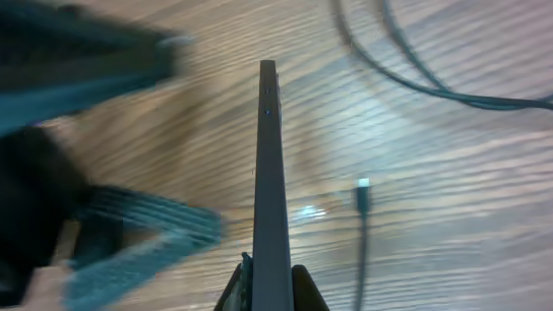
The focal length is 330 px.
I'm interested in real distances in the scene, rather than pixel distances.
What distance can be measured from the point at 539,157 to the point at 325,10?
0.210m

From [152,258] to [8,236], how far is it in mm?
61

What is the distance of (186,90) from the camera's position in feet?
1.076

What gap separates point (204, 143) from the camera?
0.317m

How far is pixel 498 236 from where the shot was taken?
0.802 ft

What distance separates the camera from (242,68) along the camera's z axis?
314mm

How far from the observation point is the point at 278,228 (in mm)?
74

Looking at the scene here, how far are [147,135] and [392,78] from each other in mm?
239

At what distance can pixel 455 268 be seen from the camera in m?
0.250

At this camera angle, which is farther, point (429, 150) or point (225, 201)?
point (225, 201)

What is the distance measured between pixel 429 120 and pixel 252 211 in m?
0.169

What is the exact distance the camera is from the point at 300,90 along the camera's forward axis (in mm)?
297

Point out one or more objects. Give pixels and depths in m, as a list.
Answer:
- worktop (448,274): 0.251 m

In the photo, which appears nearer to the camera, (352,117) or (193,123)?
(352,117)

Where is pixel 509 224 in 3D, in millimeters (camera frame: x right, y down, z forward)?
(177, 52, 243)

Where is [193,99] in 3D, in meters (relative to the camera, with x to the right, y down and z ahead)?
(-0.081, -0.055, 0.325)

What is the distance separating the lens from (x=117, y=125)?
0.346 m

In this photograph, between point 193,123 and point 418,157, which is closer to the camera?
point 418,157
